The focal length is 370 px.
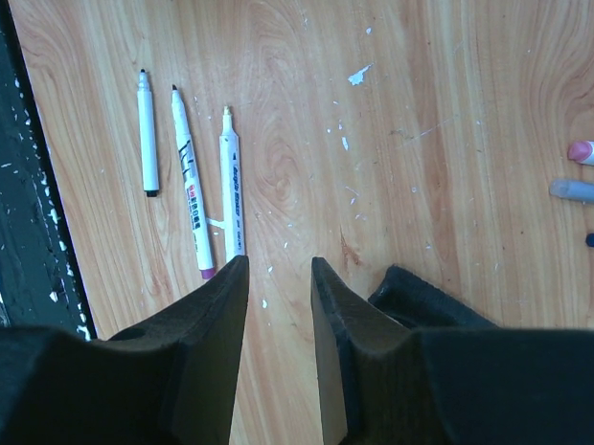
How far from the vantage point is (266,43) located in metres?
0.238

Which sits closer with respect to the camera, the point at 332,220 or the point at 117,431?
the point at 117,431

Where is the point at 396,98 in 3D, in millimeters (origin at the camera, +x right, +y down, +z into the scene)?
(63, -79, 235)

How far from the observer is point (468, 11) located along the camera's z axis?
0.727ft

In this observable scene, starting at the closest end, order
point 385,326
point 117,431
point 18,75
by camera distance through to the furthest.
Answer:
point 117,431
point 385,326
point 18,75

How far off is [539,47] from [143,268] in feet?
0.982

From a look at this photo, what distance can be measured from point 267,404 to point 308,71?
0.241 metres

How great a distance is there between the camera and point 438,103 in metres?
0.233

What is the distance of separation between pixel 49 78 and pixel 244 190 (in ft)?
0.525

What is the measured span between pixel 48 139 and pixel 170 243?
0.381 feet

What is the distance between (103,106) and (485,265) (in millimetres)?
282

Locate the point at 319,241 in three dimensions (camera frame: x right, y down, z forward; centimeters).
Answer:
(1.5, 1.3, 25.6)

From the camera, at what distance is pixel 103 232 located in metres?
0.273

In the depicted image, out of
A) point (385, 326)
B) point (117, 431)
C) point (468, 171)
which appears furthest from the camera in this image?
point (468, 171)

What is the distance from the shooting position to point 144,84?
24.5 centimetres

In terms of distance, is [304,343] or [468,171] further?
[304,343]

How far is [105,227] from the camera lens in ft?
0.893

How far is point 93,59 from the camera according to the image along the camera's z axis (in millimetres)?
252

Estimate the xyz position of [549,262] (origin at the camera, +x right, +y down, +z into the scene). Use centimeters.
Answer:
(16.4, 2.6, 24.1)

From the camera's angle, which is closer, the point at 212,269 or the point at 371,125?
the point at 371,125

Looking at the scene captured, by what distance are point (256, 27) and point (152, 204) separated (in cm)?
13.9

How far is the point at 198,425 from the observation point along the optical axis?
0.075 meters

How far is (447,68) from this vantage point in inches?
8.99
